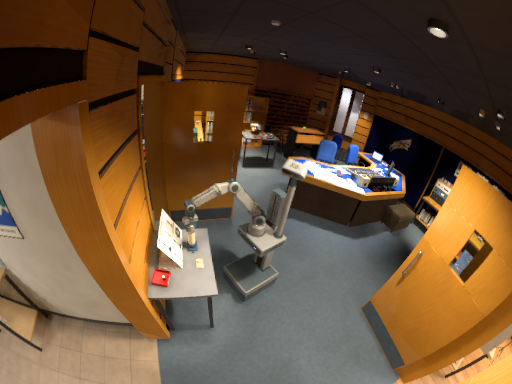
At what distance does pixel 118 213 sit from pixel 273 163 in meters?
4.500

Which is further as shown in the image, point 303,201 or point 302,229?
point 303,201

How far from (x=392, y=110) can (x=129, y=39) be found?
21.859 feet

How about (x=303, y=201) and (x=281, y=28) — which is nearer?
(x=281, y=28)

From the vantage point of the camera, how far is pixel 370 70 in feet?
9.173

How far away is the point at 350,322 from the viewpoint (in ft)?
6.049

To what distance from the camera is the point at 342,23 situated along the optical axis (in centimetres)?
123.6

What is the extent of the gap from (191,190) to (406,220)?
14.027 ft

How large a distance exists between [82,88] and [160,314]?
1.765m

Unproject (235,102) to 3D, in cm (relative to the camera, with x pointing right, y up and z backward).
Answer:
(-24.9, 108.8, -223.5)

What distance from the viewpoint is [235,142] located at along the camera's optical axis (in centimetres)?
253.0

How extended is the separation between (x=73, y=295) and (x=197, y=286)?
1.193 metres

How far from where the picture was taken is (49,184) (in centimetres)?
46.6

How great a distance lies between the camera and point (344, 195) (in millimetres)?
3263

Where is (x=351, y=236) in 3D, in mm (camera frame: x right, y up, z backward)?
(1736, -809, -3258)

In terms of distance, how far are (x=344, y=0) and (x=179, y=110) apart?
200.0 cm

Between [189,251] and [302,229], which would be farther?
[302,229]

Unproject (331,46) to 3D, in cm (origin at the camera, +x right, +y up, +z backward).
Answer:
(107.3, 206.8, -214.4)

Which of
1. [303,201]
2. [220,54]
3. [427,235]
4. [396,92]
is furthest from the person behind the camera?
[220,54]

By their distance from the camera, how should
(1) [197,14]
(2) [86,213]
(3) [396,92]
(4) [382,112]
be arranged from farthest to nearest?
(4) [382,112], (3) [396,92], (1) [197,14], (2) [86,213]

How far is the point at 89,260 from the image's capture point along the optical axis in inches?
27.80

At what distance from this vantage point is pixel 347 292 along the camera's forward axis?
2235 millimetres

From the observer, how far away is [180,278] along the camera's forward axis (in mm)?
1297
